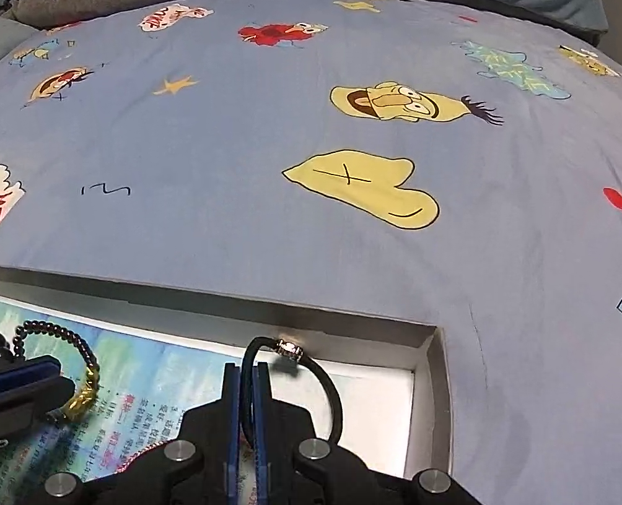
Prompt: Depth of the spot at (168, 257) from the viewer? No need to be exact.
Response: 20 centimetres

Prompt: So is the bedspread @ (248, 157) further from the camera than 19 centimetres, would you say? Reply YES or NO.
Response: YES

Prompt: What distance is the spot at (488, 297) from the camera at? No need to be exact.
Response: 18 centimetres

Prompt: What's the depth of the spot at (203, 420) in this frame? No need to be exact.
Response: 9 centimetres

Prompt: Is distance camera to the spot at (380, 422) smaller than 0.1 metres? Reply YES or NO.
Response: NO

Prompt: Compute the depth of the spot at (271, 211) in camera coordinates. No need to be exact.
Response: 22 centimetres

